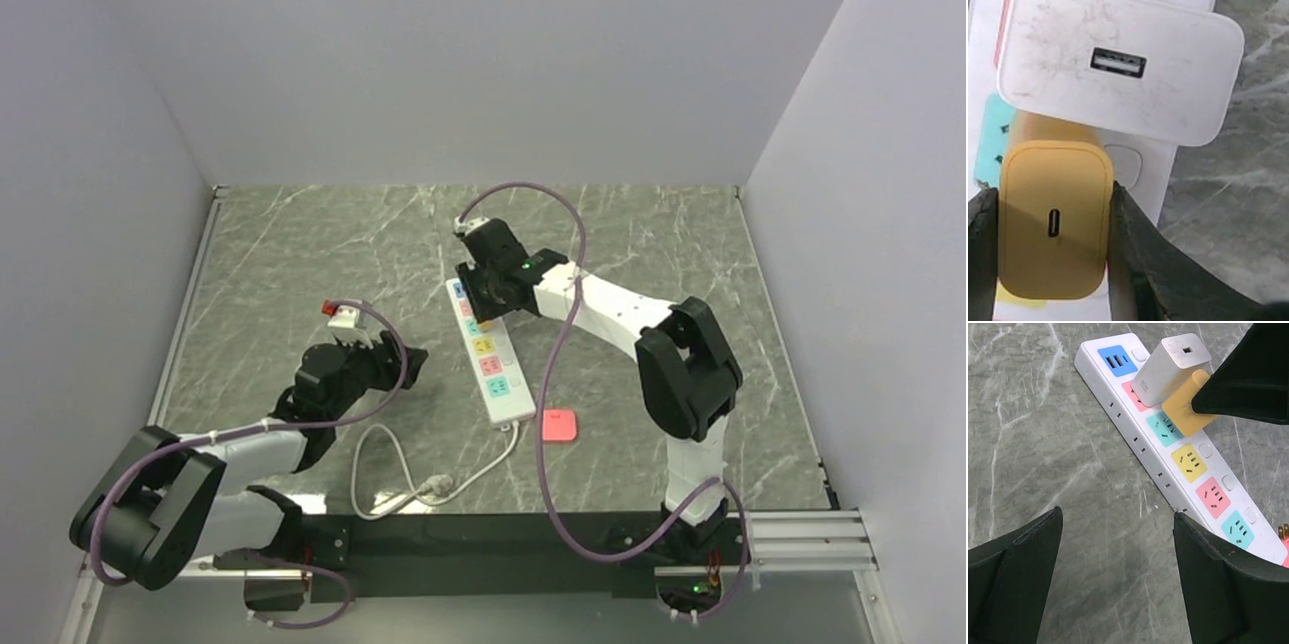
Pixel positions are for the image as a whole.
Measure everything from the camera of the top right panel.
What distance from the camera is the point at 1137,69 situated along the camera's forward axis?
0.129 meters

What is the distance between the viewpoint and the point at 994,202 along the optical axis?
135 millimetres

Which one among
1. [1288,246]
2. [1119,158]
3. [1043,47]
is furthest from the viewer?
[1288,246]

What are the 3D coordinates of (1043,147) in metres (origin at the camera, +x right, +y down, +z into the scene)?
(-0.020, -0.003, 0.132)

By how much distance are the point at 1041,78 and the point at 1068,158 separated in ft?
0.066

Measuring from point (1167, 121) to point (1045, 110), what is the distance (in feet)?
0.094

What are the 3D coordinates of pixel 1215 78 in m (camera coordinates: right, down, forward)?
(0.020, -0.019, 0.130)

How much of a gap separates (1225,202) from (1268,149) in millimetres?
27

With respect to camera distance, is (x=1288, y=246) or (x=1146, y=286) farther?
(x=1288, y=246)

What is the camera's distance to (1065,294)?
0.141 m

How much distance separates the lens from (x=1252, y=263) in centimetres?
24.0

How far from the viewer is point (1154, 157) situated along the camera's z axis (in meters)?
0.193

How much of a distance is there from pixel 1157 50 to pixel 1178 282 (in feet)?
0.195

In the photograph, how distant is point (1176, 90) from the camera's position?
0.131 meters

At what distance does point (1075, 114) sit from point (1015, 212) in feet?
0.091

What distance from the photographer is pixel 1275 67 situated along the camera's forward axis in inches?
8.55

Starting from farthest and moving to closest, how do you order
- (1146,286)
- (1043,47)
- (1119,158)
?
(1119,158), (1043,47), (1146,286)

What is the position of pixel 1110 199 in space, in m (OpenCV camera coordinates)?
(-0.005, 0.009, 0.137)

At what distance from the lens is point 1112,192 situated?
137 mm

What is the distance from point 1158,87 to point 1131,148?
0.206ft

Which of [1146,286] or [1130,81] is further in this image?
[1130,81]

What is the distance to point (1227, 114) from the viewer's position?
0.726ft

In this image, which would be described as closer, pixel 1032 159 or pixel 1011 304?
pixel 1032 159
